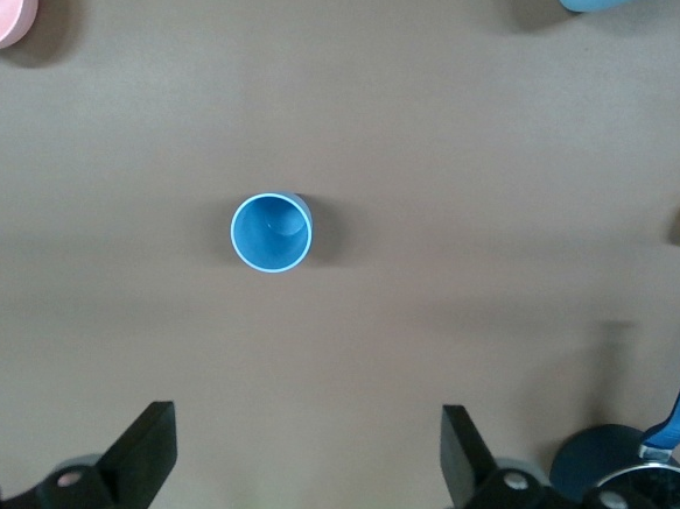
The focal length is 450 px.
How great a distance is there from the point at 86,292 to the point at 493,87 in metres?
0.553

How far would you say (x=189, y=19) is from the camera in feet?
1.607

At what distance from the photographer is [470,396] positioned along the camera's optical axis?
0.598m

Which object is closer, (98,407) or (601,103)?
(601,103)

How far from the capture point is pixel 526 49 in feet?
1.605

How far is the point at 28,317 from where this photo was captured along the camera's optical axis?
584 millimetres

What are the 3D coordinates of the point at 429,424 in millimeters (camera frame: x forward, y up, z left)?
(610, -231, -122)

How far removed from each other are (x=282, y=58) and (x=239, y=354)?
1.203 feet

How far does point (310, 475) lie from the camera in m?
0.637

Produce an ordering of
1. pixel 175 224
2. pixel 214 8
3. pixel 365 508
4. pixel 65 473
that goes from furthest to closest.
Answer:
pixel 365 508
pixel 175 224
pixel 214 8
pixel 65 473

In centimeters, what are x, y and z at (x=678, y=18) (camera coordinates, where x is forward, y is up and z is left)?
(47.8, 25.5, -36.4)

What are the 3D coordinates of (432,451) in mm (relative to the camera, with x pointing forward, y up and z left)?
(622, -272, -127)

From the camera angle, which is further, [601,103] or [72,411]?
[72,411]

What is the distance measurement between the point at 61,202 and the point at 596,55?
2.107 ft

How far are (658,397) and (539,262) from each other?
0.845 ft

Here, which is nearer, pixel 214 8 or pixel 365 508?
pixel 214 8

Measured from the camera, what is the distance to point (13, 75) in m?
0.509

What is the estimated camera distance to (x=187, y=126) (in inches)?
20.43

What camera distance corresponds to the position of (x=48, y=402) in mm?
616

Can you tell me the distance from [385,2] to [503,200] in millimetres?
258

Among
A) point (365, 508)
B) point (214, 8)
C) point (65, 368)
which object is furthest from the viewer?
point (365, 508)

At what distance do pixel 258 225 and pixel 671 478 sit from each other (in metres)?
0.564

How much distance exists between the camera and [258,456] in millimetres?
630
